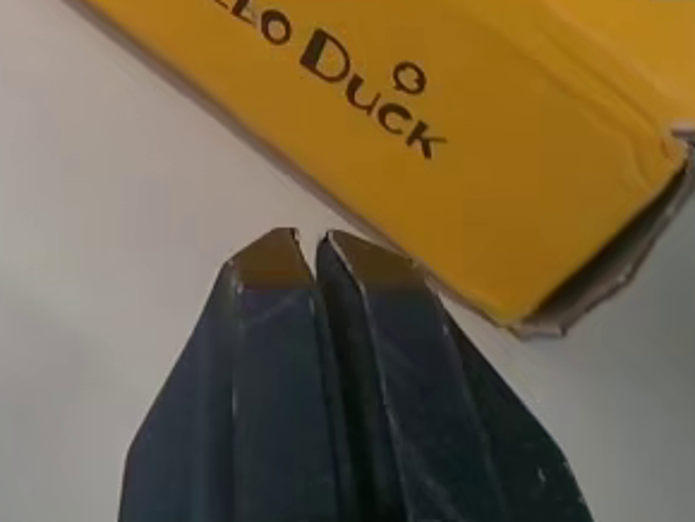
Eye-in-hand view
Q1. I want to know how far the surface at x=17, y=5 is from the camera. Report lengths in metres. Round it.
A1. Approximately 0.16 m

Q2. How distant is the surface at x=279, y=305 from the surface at x=384, y=173? Report lengths in metres. Round it.
A2. Approximately 0.09 m

Q3. Find the depth of the surface at x=384, y=173. Report lengths in metres. Round it.
A3. Approximately 0.16 m

Q4. Along the viewing direction, how far away is the surface at x=279, y=305? Report lengths in metres. Round it.
A4. Approximately 0.08 m

Q5. Determine whether the surface at x=219, y=468 is positioned farther from the camera than the surface at x=339, y=159.
A5. No

Q6. depth from camera for the surface at x=243, y=434
Report lengths in metres. Round it.
A6. Approximately 0.07 m

